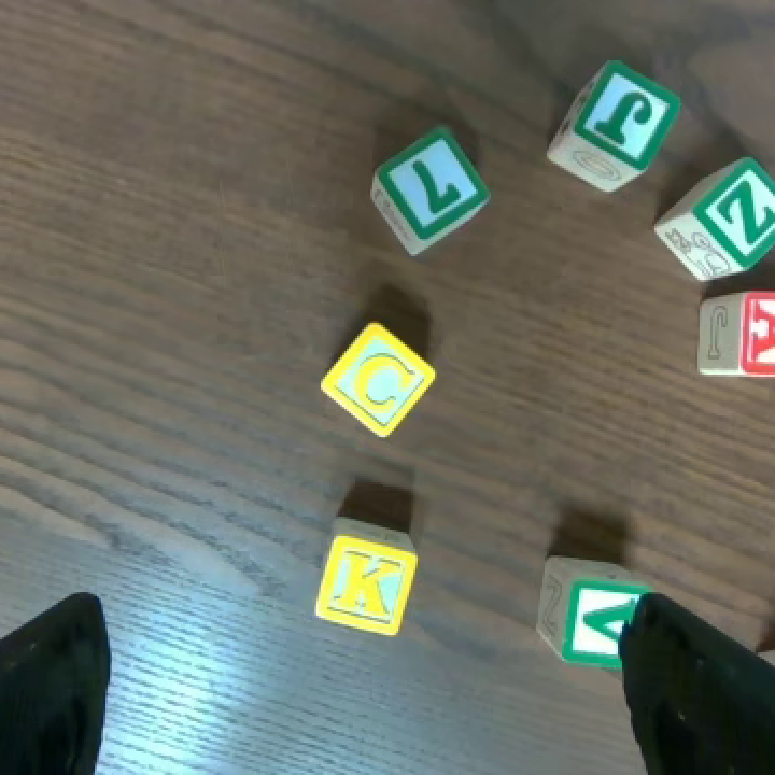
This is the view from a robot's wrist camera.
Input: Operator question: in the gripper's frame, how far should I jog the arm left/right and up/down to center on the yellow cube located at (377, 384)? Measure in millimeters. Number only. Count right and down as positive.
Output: [6, 33]
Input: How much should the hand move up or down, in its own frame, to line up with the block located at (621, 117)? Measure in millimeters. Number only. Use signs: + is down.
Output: -50
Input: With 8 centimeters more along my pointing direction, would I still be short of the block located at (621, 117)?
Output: Yep
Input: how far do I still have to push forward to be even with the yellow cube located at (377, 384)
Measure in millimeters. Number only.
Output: 147
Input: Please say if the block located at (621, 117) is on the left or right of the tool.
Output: right
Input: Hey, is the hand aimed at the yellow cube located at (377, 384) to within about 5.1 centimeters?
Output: Yep
